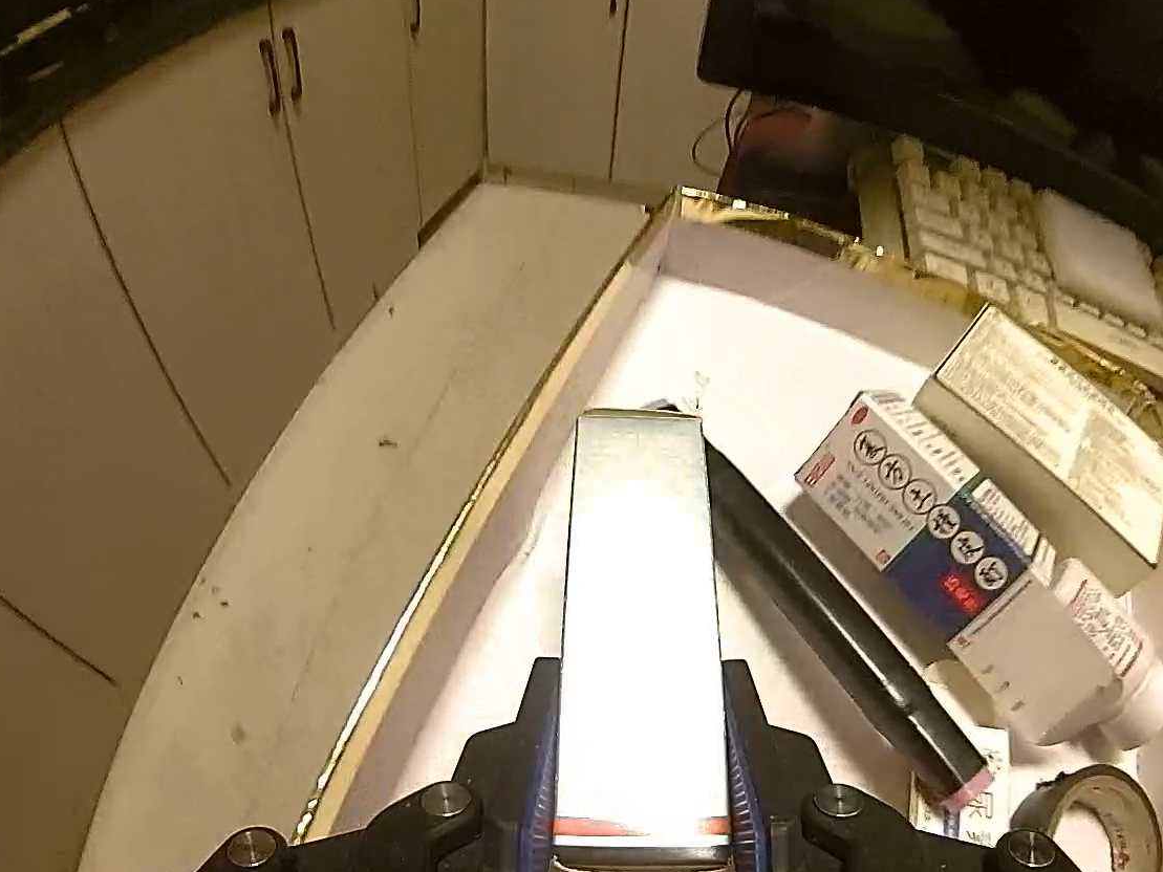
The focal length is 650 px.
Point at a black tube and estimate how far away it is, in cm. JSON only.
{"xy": [828, 609], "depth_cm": 14.8}
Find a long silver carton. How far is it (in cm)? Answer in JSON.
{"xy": [642, 619], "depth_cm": 11.2}
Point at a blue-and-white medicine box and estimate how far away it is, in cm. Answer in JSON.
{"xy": [918, 515], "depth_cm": 15.9}
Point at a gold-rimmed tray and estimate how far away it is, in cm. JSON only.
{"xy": [477, 515], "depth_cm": 13.3}
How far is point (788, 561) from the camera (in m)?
0.157
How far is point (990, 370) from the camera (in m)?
0.182
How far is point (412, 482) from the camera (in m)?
1.018
